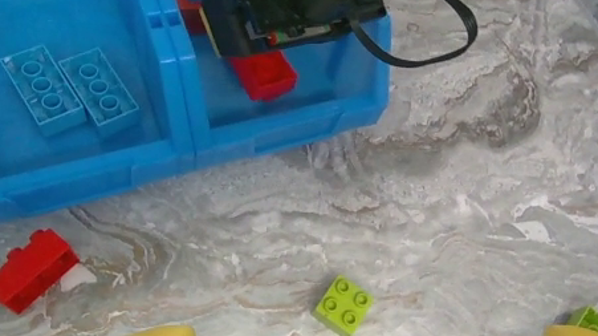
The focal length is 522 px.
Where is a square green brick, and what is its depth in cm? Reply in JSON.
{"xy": [344, 304], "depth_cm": 36.7}
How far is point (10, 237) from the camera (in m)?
0.347
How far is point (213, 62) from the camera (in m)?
0.447
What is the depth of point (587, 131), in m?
0.535
